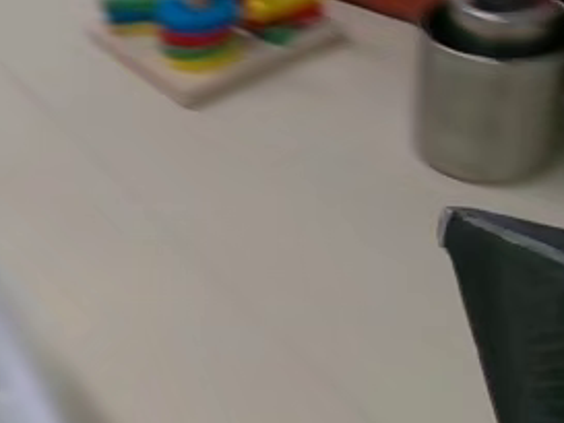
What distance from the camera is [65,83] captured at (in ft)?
1.645

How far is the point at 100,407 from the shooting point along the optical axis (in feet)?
0.991

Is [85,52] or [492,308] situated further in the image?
[85,52]

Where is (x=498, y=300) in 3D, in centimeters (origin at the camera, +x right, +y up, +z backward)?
(2.3, -1.0, -9.6)

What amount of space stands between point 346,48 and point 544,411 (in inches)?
18.19

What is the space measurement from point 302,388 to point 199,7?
0.258 metres

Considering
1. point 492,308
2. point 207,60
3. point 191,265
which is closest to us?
point 492,308

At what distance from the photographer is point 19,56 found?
532 mm

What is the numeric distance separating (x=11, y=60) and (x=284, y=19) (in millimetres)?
186

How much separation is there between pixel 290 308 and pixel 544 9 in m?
0.182

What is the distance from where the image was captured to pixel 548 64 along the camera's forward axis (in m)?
0.381

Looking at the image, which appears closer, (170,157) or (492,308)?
(492,308)

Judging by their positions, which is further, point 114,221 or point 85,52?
point 85,52

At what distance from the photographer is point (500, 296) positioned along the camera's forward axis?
9.5 centimetres

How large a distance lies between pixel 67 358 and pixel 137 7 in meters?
0.279

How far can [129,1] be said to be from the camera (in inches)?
20.49

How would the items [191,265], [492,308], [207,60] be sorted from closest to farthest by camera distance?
[492,308] < [191,265] < [207,60]

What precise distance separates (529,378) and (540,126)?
331mm

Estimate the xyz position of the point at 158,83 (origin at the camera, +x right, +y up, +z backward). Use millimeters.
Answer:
(-75, 77, -486)

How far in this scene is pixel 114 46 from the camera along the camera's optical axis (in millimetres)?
518

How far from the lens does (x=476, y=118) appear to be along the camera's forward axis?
0.403m

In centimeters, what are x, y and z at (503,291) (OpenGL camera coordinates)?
(2.3, -0.9, -9.5)

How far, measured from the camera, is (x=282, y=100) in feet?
1.592
